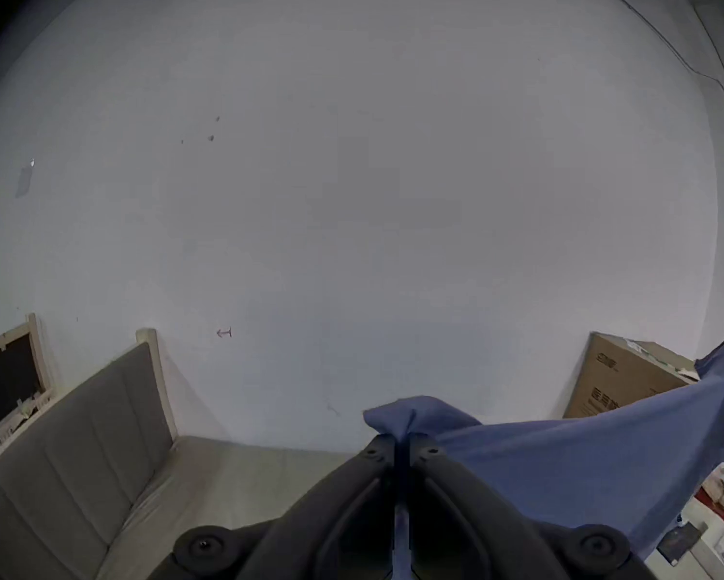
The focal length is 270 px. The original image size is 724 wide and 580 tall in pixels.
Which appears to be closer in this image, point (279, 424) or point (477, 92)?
point (477, 92)

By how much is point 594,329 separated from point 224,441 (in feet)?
4.636

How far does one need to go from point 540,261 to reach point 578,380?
540 mm

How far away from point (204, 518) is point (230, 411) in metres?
0.362

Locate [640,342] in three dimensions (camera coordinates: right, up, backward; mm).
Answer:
(1167, -183, -734)

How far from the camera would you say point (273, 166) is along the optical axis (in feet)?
2.198

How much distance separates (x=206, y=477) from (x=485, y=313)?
97.8 centimetres

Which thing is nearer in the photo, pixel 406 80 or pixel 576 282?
pixel 406 80

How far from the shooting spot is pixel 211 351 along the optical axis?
0.748m

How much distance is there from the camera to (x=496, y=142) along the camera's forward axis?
0.658 m

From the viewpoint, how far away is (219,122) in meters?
0.637

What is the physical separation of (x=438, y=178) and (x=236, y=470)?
3.361 ft

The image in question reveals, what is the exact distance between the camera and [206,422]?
2.580 ft

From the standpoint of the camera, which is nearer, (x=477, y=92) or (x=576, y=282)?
(x=477, y=92)

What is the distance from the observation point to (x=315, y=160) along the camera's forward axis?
2.196 ft

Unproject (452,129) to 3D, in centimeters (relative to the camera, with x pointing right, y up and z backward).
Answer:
(23.2, 44.9, -65.5)

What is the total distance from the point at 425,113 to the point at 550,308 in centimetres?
71.2

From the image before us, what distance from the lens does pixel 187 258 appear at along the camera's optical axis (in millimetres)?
702

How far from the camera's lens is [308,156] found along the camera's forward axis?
0.668 metres

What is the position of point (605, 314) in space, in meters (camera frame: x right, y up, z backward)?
(0.920, -0.067, -0.763)

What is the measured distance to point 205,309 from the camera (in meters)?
0.728
